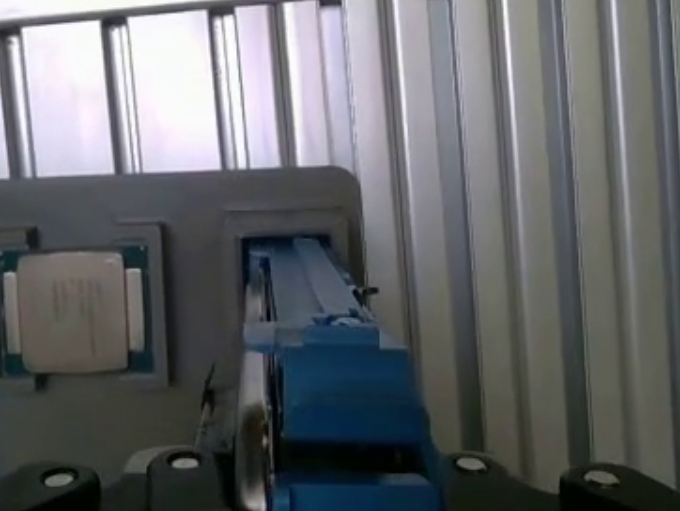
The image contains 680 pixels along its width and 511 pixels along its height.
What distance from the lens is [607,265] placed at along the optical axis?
29.0 centimetres

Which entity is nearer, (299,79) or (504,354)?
(299,79)

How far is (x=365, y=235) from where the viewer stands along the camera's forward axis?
10.91 inches

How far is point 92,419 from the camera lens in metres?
0.27

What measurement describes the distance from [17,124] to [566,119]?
0.20m

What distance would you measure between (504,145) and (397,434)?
18.6 cm

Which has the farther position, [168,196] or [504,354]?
[504,354]

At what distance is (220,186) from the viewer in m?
0.26

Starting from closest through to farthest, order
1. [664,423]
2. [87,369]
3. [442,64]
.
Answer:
[87,369] → [442,64] → [664,423]

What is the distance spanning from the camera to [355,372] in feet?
0.41

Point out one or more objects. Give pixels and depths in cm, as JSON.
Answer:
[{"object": "square silver chip", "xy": [77, 310], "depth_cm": 24.8}]

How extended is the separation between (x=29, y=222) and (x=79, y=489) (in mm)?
172

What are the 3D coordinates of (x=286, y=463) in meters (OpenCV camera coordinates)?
(-0.008, 0.031, 0.114)

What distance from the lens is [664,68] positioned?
286 millimetres

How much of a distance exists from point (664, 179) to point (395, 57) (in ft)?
0.36

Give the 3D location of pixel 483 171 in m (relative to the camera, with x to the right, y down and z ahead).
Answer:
(0.052, -0.031, 0.281)

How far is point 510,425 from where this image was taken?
292mm

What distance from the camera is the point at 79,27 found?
255 mm
